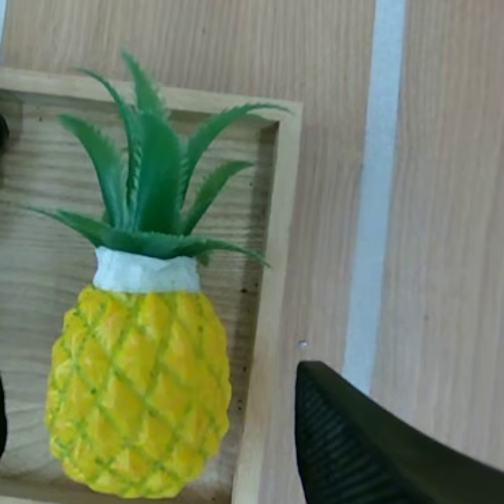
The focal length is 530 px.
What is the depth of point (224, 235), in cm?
20.1
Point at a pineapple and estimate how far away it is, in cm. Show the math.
Location: (137, 415)
Edges: (143, 70), (164, 497)
Span in the image = √((164 − 143)² + (497 − 70)²) = 428 px
Real span ≈ 12.2 cm
Distance from the camera = focal length × real span / span in the image = 530 × 12.2 / 428 = 15.1 cm
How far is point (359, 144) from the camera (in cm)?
21.0
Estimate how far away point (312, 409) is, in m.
0.10
